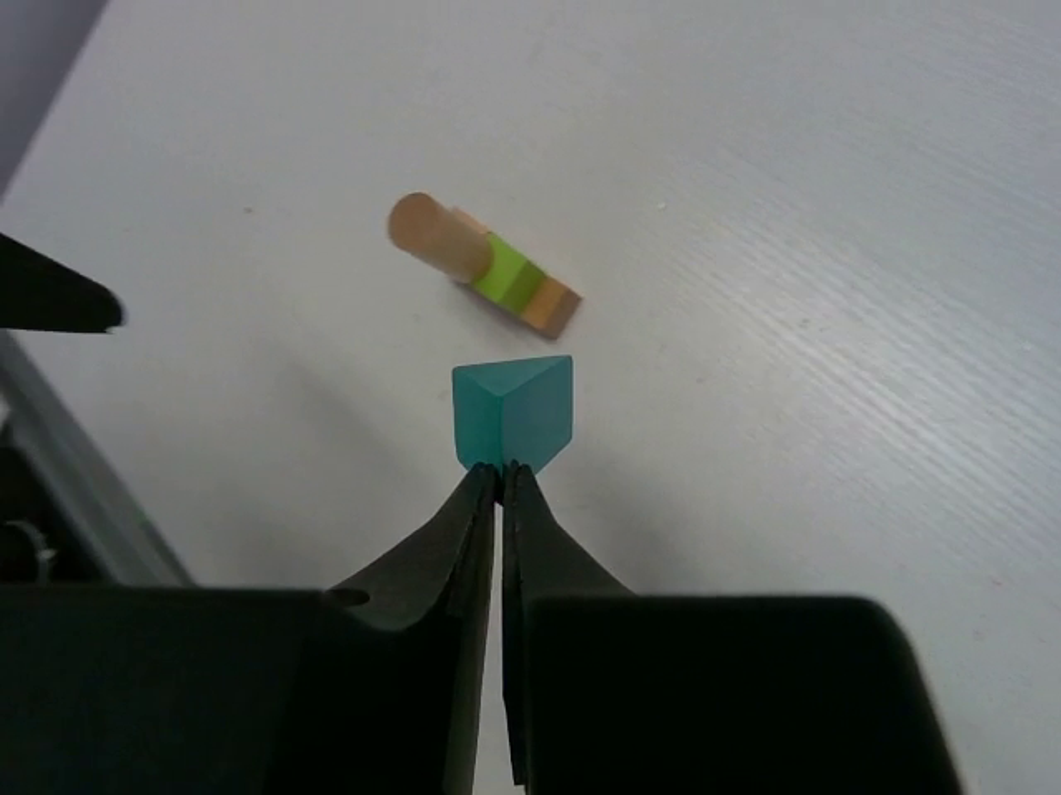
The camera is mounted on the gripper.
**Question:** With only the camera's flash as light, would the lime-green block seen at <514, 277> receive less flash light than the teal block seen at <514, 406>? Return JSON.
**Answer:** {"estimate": "yes"}

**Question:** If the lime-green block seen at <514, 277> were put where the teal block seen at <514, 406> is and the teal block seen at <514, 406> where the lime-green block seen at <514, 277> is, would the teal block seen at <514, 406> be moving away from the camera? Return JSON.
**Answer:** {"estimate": "yes"}

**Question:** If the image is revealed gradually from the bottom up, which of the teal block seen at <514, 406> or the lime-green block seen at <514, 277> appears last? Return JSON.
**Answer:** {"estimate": "the lime-green block"}

